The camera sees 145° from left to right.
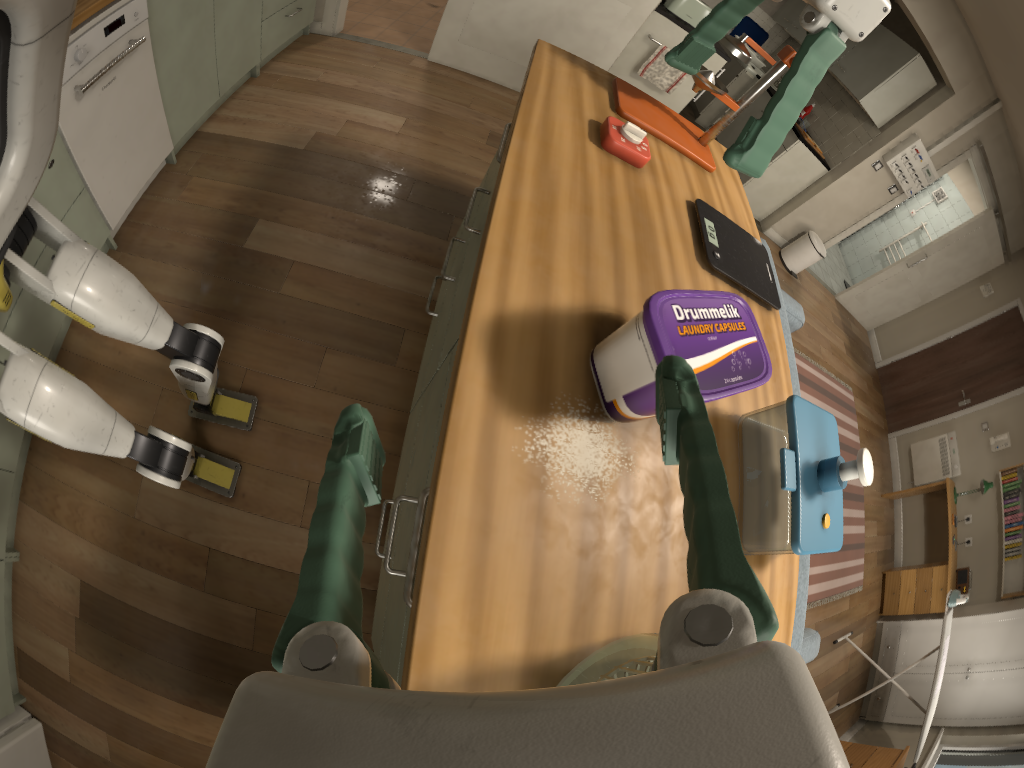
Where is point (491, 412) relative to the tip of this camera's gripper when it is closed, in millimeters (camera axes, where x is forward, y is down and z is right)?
(196, 14, -20)

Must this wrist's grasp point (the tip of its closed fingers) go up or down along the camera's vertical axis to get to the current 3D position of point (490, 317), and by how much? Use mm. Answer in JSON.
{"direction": "up", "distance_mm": 79}

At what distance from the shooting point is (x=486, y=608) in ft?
1.03

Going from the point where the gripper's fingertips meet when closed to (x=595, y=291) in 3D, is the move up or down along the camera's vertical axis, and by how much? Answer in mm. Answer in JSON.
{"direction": "up", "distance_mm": 124}

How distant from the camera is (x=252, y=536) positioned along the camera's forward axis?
3.088ft

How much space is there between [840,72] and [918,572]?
13.535ft

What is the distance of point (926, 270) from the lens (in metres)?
2.32

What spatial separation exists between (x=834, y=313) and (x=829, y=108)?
1952mm

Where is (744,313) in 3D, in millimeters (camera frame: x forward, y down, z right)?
(396, -79, 260)

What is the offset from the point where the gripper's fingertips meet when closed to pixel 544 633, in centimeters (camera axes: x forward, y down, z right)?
(14.7, 21.9, 2.9)

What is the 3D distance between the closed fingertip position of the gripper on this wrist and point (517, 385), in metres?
0.21

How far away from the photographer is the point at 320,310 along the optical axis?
4.018 feet

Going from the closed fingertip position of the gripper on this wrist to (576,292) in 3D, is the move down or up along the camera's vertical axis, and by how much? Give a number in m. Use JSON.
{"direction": "up", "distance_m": 0.119}

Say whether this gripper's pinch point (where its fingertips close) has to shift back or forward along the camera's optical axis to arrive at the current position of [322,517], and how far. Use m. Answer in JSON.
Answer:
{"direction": "back", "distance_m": 0.067}

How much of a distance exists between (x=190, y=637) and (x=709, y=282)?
61.79 inches

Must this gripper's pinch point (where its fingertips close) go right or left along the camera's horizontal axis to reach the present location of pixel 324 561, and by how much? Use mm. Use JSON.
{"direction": "left", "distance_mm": 50}

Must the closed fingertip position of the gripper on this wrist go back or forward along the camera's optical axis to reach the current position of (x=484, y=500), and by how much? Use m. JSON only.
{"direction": "forward", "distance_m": 0.167}

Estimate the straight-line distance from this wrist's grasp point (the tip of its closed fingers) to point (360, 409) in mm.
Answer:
67

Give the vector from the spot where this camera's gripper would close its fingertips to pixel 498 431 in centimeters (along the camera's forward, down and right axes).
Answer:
(19.3, 3.1, -1.3)

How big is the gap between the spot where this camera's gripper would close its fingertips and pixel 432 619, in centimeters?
22.8
